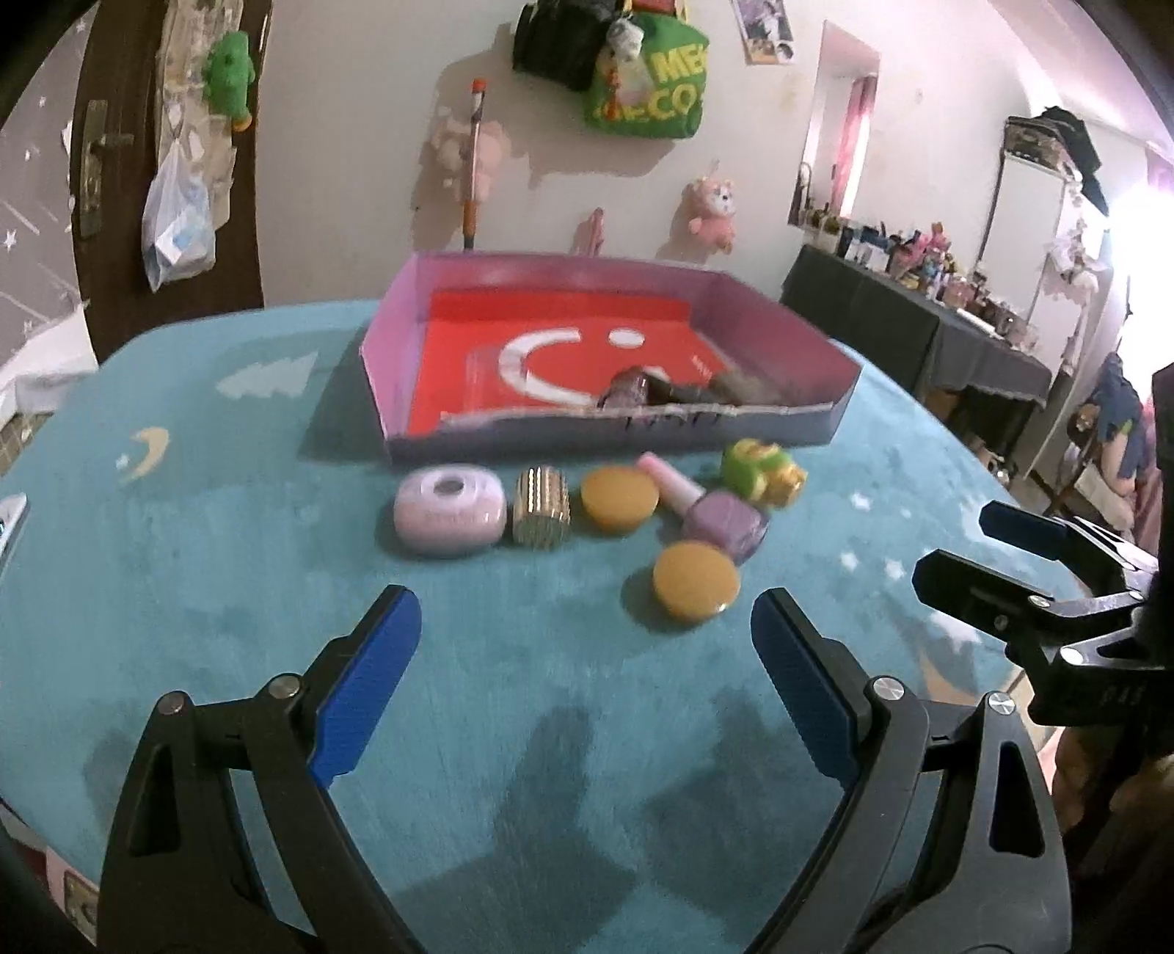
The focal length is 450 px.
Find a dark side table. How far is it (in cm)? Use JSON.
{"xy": [916, 338], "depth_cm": 94.5}
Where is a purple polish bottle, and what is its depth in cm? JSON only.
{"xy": [723, 514], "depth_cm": 20.9}
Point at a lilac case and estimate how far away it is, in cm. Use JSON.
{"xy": [450, 509], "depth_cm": 18.3}
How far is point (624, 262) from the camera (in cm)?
40.3
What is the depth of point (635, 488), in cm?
22.0
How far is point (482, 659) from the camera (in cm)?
15.6
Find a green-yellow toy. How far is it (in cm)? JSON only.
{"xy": [759, 470], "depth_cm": 22.5}
